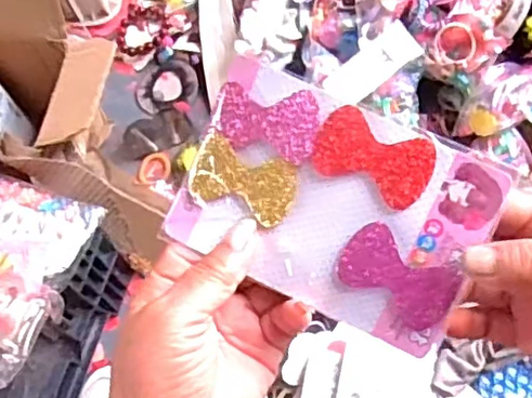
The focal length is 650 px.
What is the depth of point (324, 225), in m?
0.30
